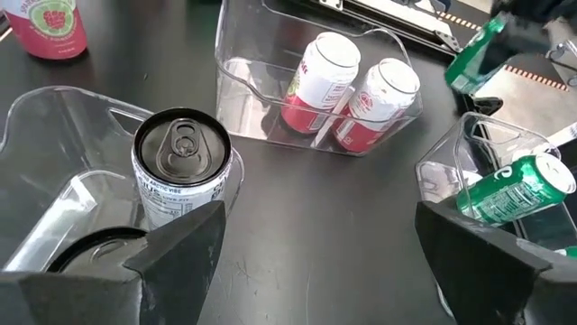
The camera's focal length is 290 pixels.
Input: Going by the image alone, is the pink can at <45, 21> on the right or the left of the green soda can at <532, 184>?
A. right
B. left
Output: B.
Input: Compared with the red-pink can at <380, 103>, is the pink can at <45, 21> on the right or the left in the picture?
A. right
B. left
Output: B.
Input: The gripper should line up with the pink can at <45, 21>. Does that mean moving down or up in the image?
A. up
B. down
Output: A.
